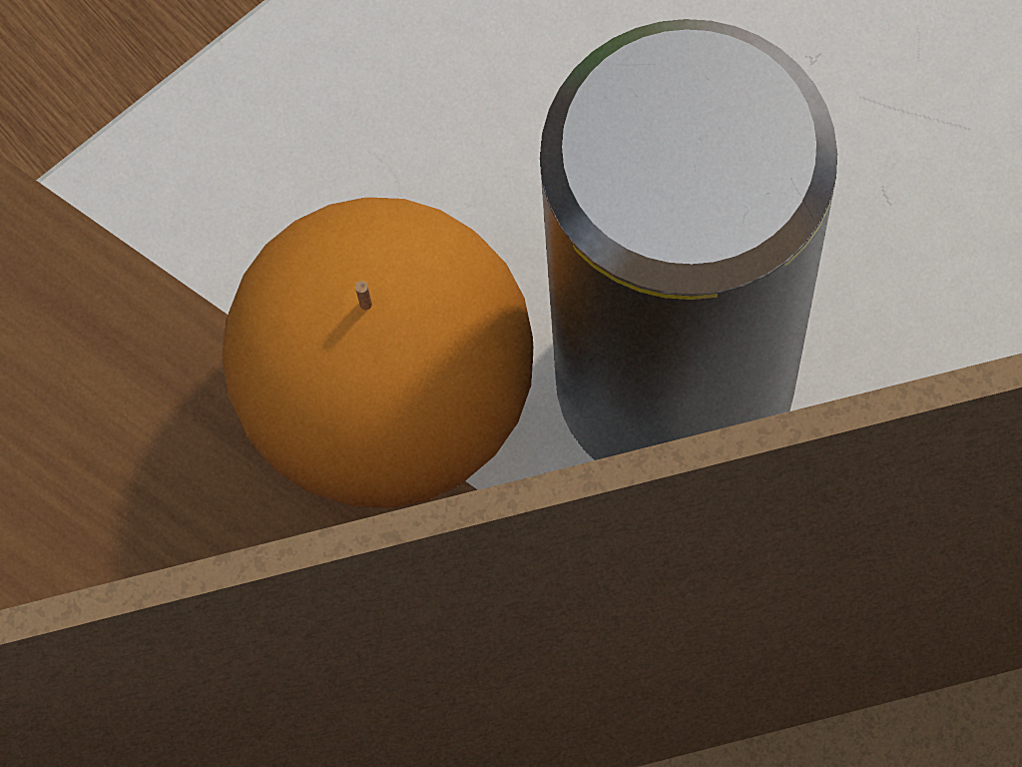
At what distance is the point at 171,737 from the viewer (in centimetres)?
44.7

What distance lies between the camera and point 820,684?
1.785 feet

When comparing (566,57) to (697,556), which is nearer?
(697,556)

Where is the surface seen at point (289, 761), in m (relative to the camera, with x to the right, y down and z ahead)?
(-0.039, 0.067, 0.488)

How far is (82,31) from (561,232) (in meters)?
0.867

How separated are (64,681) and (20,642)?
26 mm

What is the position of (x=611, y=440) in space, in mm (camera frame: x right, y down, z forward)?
(21, 12, 576)

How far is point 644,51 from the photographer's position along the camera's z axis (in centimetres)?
48.9

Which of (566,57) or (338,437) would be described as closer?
(338,437)

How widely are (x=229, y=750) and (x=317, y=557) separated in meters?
0.104

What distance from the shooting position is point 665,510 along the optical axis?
39.1 centimetres

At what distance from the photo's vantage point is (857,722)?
581 millimetres

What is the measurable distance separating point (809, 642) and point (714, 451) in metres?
0.136

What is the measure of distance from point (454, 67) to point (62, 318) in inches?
4.24

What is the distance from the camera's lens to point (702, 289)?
478 mm

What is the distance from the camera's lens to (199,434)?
2.001 feet

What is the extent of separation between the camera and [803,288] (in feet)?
1.671

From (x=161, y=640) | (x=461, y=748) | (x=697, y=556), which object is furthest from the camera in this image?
(x=461, y=748)

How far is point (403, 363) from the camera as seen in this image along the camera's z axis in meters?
0.551

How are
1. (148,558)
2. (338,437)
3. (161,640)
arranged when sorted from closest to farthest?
1. (161,640)
2. (338,437)
3. (148,558)

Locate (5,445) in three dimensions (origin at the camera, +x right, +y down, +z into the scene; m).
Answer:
(-0.113, 0.014, 0.611)

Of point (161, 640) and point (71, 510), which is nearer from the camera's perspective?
point (161, 640)

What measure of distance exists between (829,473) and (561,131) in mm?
114
